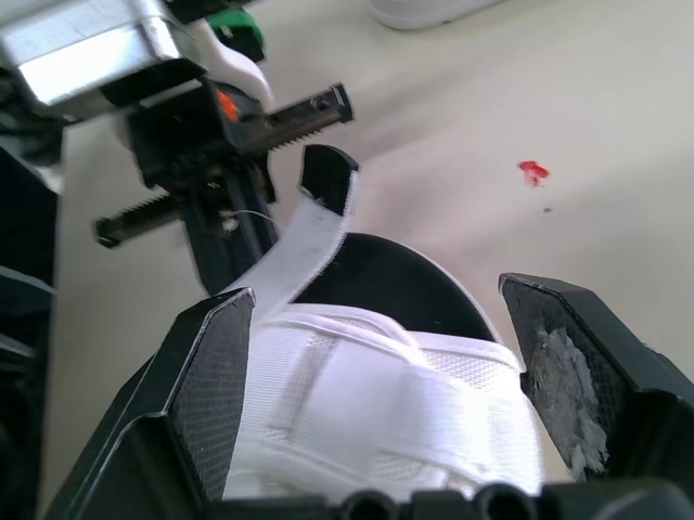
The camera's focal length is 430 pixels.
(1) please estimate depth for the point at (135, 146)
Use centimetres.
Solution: 15
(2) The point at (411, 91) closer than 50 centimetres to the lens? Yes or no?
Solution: Yes
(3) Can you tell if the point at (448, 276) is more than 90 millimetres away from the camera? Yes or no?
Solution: Yes
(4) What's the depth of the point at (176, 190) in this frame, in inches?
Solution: 6
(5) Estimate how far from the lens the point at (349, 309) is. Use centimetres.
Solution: 13
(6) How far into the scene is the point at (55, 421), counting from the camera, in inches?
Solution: 8
